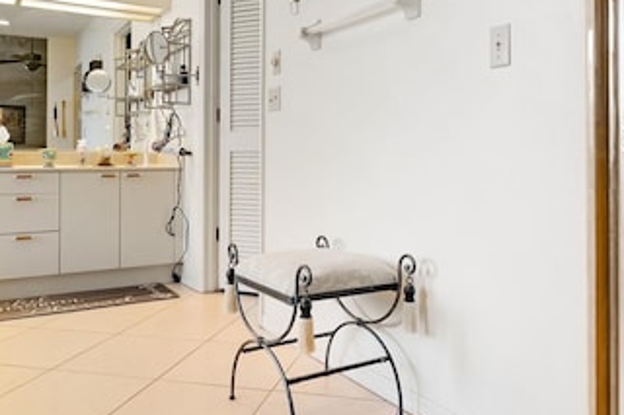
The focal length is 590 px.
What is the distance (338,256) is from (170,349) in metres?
1.07

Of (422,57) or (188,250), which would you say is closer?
(422,57)

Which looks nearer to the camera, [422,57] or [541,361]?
[541,361]

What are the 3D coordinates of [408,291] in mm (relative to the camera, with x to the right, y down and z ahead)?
(312, 264, 1896)

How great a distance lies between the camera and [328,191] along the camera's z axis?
241 cm

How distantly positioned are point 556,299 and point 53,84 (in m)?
3.69

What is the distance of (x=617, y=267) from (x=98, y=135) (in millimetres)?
3640

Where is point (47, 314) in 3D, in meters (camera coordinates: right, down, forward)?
(-1.43, 0.57, 3.26)

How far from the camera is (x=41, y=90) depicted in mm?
4016

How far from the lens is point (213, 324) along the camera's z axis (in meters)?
3.04

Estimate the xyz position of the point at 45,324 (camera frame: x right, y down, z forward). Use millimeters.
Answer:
(-1358, 589, 3078)

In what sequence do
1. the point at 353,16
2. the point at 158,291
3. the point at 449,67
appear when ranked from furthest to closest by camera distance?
the point at 158,291
the point at 353,16
the point at 449,67

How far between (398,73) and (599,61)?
28.8 inches

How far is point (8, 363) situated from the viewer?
250cm

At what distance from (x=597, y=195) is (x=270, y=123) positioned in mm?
1735

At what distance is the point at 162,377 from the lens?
233cm

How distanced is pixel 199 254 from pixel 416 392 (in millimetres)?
2049

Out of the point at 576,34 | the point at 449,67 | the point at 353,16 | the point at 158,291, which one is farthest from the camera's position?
the point at 158,291

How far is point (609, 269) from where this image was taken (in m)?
1.42

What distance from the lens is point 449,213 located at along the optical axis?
1805mm

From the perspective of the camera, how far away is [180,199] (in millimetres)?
3994

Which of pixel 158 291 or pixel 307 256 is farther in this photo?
pixel 158 291

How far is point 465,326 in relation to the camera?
1.77 m
